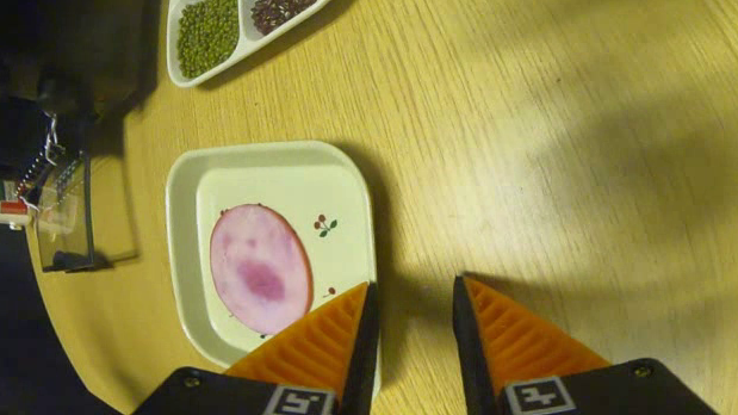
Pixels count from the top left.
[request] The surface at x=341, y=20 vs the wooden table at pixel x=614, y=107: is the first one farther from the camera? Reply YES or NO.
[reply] YES.
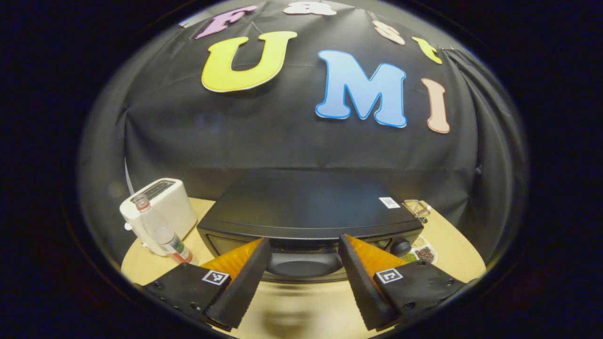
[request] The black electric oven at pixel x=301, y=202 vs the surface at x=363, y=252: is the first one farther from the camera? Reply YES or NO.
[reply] YES.
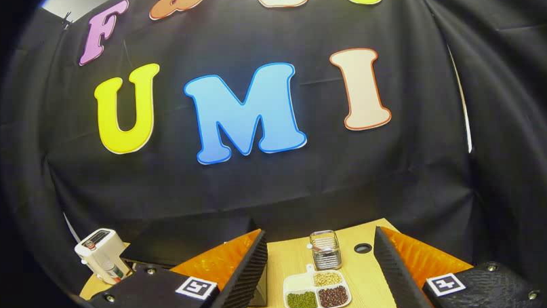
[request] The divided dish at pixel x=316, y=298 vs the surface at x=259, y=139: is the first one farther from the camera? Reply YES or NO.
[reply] NO.
